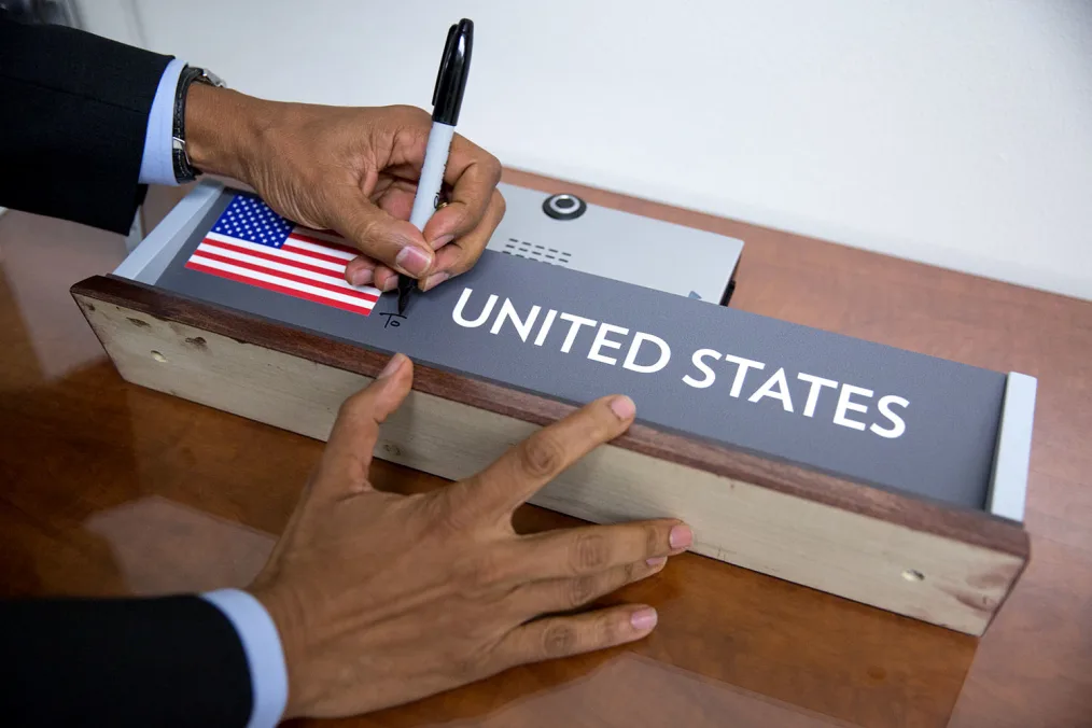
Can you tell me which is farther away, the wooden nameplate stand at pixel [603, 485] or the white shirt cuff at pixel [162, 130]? white shirt cuff
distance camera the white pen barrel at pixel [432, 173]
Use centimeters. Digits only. 64.2
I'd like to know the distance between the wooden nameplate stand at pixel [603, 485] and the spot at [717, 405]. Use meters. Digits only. 0.062
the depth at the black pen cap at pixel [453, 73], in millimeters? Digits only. 617
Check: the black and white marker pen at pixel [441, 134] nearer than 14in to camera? No.
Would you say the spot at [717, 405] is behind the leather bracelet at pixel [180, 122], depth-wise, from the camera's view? No.
